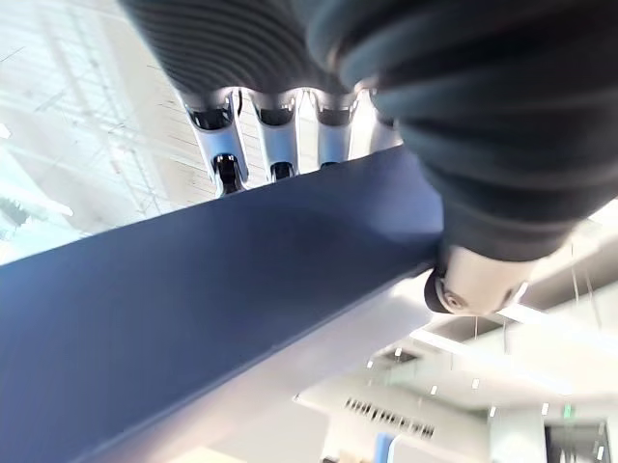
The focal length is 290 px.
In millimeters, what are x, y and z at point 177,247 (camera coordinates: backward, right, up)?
(-85, -41, -2)

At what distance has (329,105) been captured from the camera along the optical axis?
0.106 m

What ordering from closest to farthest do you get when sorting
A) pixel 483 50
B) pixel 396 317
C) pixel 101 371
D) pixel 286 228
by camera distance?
pixel 483 50 < pixel 101 371 < pixel 286 228 < pixel 396 317

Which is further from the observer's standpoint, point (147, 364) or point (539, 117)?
point (147, 364)

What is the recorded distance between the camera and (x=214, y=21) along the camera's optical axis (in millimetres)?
60

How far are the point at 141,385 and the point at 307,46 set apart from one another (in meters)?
0.085

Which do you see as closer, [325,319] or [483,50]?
[483,50]

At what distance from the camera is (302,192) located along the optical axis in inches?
3.95

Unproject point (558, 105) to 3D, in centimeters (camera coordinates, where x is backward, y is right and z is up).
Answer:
(-4.3, 3.5, 2.0)

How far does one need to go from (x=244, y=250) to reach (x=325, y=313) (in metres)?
0.030

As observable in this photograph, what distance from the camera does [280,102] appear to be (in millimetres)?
98

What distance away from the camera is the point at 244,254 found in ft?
0.285

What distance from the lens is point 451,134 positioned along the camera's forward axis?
5.3 cm

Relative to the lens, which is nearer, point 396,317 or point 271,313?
point 271,313

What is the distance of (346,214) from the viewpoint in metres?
0.097

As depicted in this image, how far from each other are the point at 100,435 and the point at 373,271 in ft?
0.250

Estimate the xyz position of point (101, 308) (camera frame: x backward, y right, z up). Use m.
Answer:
(-0.074, -0.055, -0.017)

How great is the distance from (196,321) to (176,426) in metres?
0.027

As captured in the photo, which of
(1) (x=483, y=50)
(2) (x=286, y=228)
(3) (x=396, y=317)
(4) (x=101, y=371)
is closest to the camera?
(1) (x=483, y=50)

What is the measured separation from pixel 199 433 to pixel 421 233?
9.5 centimetres

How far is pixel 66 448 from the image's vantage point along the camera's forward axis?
62 millimetres

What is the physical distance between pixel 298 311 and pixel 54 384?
0.058 meters

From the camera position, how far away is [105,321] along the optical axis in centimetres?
7.3
